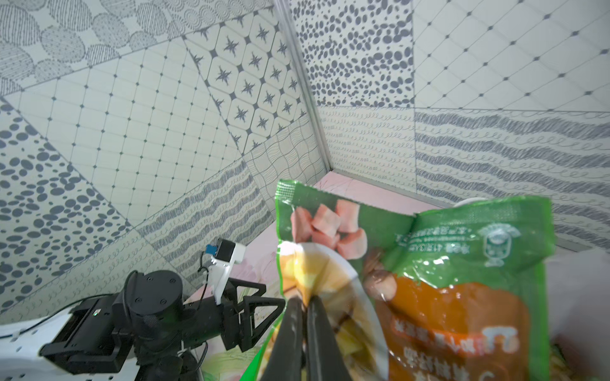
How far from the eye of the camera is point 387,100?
1.965 ft

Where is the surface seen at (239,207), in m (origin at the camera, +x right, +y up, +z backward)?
(-0.226, -0.070, -0.765)

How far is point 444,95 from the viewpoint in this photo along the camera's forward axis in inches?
19.22

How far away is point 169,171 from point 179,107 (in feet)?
0.547

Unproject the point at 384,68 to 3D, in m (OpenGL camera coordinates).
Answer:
(0.214, 0.287, -0.557)

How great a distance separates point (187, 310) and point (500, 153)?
0.671m

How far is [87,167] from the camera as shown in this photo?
19.26 inches

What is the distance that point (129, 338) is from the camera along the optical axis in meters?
0.279

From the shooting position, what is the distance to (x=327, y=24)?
1.997ft

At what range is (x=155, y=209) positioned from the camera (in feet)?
1.966

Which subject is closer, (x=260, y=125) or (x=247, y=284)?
(x=247, y=284)

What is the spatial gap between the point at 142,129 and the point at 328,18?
568 mm

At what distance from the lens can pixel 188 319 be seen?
31.0cm

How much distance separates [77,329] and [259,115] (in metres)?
0.622

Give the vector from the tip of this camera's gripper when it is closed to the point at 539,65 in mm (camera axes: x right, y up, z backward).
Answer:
(400, 240, -263)

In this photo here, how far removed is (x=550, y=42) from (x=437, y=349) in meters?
0.503

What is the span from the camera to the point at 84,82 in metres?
0.451

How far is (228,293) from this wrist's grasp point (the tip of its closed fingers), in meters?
0.315

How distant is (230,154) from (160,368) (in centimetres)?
51.2

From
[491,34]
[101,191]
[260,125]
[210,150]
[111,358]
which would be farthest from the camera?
[260,125]

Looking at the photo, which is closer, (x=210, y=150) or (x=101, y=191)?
(x=101, y=191)

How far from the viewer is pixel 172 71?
54.5 cm

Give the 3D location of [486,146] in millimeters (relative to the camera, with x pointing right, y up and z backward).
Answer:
(417, 83, -481)

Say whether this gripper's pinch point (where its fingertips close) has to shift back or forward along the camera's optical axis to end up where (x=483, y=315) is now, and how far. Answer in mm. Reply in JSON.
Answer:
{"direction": "back", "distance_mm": 17}

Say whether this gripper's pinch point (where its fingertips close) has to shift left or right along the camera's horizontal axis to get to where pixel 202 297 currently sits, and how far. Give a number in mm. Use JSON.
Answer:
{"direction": "left", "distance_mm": 171}

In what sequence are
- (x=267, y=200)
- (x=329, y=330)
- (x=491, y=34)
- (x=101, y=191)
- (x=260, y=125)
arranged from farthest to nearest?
(x=267, y=200)
(x=260, y=125)
(x=101, y=191)
(x=491, y=34)
(x=329, y=330)

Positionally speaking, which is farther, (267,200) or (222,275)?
(267,200)
